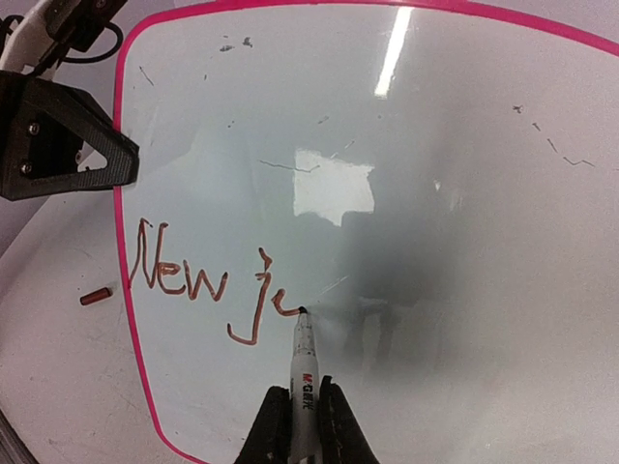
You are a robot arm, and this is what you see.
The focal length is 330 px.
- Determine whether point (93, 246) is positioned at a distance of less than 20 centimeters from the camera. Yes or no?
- no
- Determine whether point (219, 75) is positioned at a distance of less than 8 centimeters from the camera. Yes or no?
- no
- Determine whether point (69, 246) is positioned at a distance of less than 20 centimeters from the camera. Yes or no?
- no
